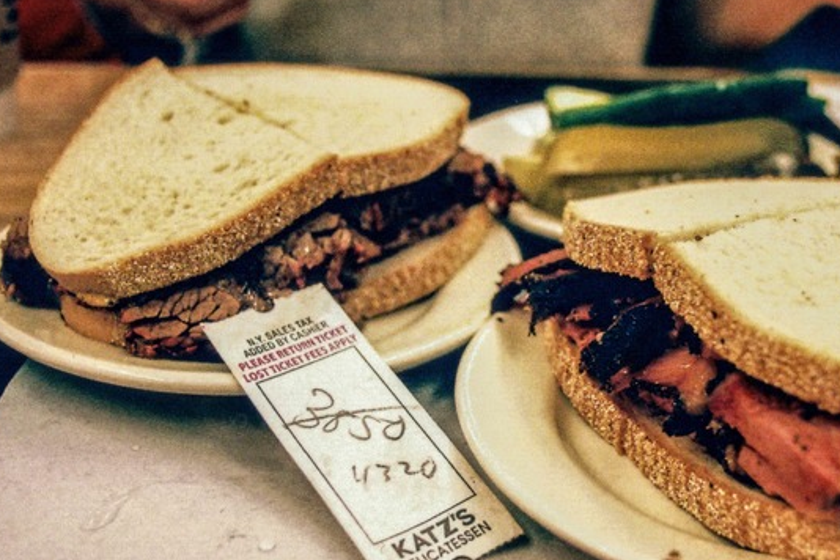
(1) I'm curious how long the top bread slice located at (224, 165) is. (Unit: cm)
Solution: 16.4 cm
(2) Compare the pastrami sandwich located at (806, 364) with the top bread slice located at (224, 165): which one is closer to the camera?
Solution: the pastrami sandwich
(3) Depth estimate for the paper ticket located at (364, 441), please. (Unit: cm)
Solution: 35.3 cm
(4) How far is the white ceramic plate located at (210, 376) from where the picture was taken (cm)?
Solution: 37.3 cm
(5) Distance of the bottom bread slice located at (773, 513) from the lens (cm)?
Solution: 32.6 cm
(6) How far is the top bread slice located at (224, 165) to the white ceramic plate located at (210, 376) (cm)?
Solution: 10.1 cm
